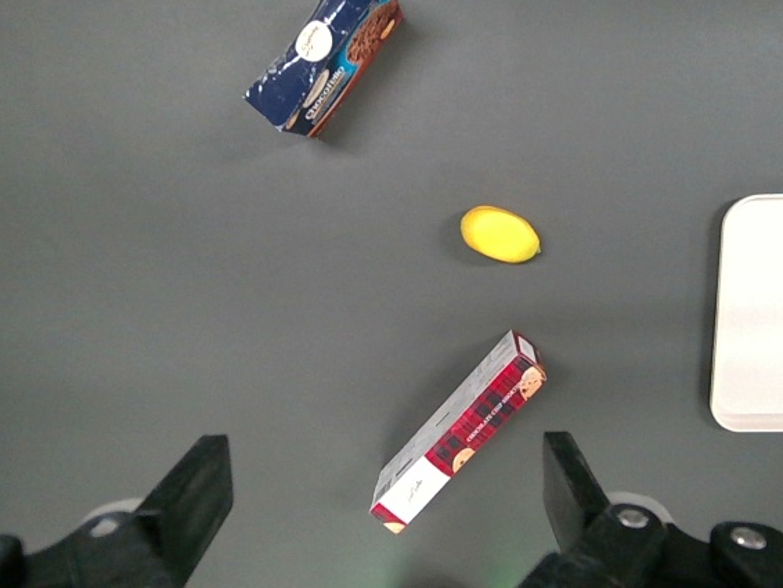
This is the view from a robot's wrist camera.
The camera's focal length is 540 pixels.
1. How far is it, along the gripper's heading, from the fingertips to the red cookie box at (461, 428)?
34.3 centimetres
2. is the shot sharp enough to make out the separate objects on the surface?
yes, reasonably sharp
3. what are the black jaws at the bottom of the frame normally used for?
gripping and picking up objects
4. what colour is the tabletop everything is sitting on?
grey
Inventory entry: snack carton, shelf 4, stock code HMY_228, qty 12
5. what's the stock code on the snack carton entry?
HMY_228
